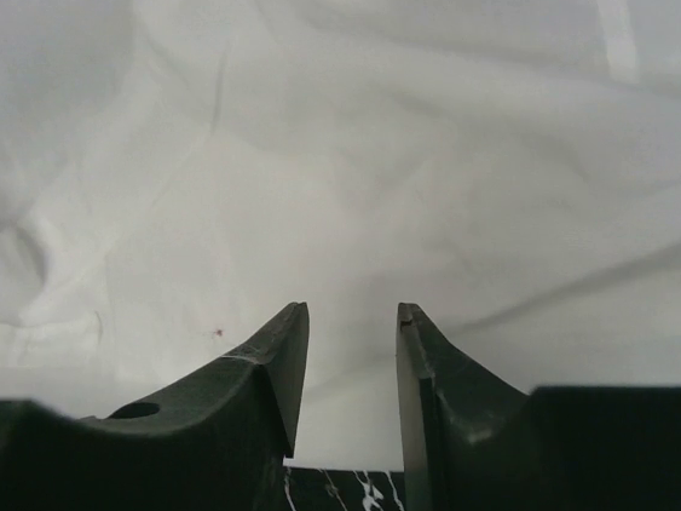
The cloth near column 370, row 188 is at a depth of 20.1 cm.
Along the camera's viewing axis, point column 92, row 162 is 25.5 cm out.
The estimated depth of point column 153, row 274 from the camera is 25.0 cm.
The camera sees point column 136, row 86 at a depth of 23.4 cm.
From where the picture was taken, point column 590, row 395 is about 3.3 cm away.
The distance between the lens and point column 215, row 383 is 8.8 cm.
